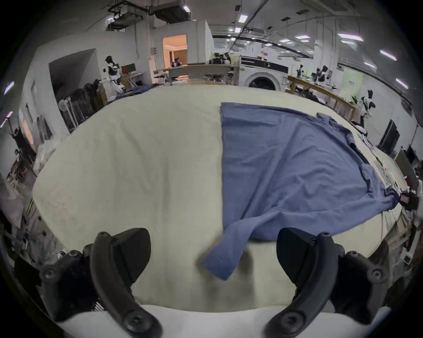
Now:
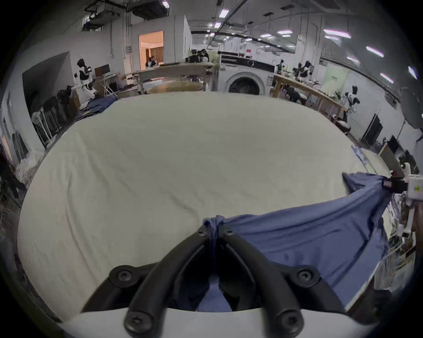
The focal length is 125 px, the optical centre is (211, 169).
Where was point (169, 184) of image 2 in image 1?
[204, 117]
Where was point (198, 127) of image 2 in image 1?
[223, 100]
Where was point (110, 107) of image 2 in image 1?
[148, 91]
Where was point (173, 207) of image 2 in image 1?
[206, 125]
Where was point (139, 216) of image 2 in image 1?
[183, 128]
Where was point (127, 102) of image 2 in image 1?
[163, 89]
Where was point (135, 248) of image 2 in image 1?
[177, 139]
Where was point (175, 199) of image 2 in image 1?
[208, 122]
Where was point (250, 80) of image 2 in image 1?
[267, 80]
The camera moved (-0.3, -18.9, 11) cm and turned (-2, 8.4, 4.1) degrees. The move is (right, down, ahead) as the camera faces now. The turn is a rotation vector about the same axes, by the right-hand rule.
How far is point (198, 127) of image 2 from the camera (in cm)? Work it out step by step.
Match in image 1: (223, 100)
Lens distortion: too large to triangulate
Depth by eye ≈ 37.3 cm
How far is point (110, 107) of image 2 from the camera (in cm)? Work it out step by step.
Match in image 1: (148, 91)
Lens distortion: too large to triangulate
Depth by eye ≈ 53.0 cm
